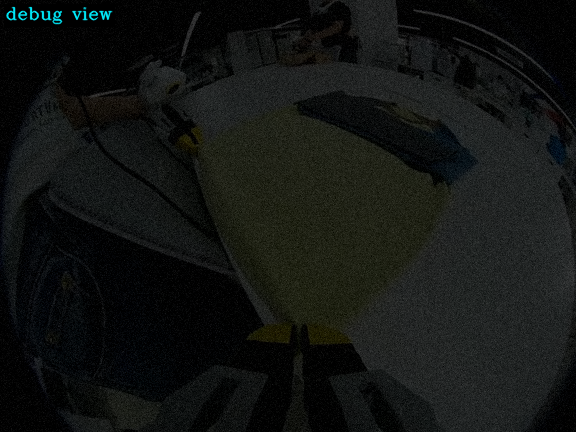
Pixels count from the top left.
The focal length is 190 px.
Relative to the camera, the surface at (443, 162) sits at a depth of 175 mm.
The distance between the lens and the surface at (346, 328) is 108 mm.
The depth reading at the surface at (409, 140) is 210 mm.
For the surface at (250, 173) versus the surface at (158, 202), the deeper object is the surface at (250, 173).
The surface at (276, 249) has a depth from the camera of 148 mm.
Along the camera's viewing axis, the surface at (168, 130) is 230 mm out.
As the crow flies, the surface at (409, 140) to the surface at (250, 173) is 221 mm.
